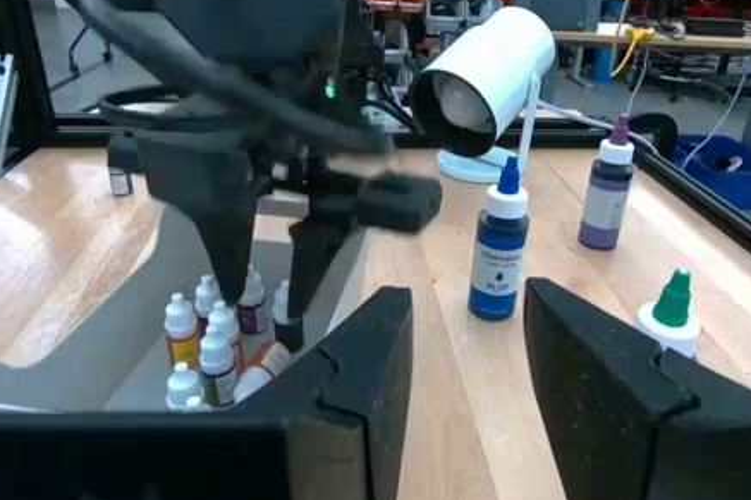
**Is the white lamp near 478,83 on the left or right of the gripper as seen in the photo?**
Right.

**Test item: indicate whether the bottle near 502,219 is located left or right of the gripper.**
Right.

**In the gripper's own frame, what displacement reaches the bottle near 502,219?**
Right: 4.3 cm, down: 7.7 cm, forward: 22.9 cm.

